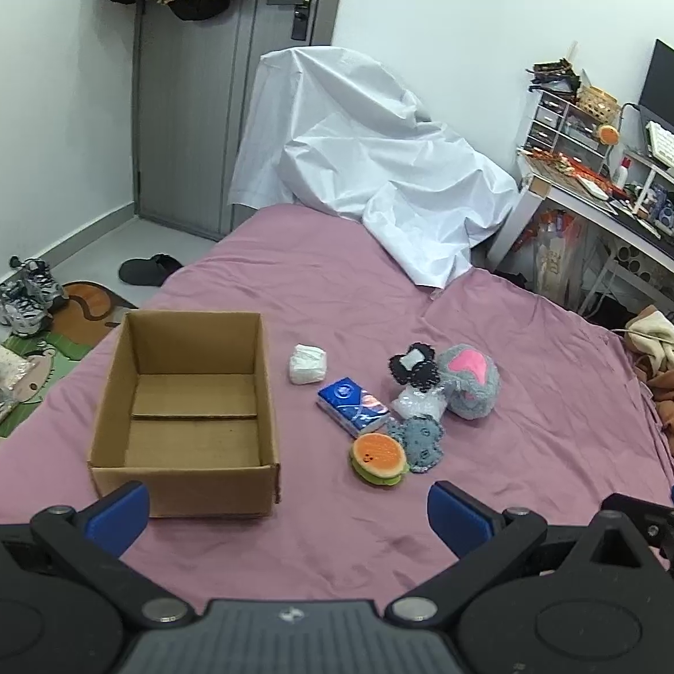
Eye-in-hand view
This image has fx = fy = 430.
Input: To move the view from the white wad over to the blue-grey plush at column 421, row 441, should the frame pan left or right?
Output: right
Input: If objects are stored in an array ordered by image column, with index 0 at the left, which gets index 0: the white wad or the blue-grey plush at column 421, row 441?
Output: the white wad
